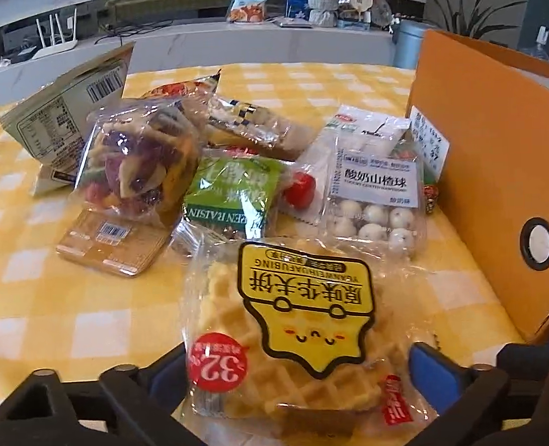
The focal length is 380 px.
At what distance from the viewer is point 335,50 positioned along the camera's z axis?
1.512 m

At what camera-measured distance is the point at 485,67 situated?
169 millimetres

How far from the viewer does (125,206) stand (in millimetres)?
201

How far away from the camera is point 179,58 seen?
4.697ft

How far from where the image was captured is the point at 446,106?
217 millimetres

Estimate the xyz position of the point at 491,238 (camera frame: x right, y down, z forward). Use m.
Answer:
(0.119, 0.006, 0.182)

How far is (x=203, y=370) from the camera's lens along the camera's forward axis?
0.346ft

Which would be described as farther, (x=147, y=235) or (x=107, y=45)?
(x=107, y=45)

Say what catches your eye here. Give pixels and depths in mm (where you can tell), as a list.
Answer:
- grey-green pouch (69, 110): 222 mm
- clear waffle pack (295, 326)
- open orange box (532, 165): 144 mm
- green raisin pack (231, 195): 195 mm
- flat biscuit pack (114, 246): 204 mm

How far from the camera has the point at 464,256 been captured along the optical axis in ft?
0.670

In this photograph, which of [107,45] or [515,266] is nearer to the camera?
[515,266]

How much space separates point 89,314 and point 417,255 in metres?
0.187

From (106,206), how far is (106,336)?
0.250ft

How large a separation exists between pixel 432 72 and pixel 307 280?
0.188 m

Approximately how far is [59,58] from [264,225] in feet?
5.249

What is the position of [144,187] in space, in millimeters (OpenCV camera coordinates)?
(-72, -20, 198)

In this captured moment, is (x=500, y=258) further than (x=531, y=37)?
No

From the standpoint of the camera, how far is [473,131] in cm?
19.1
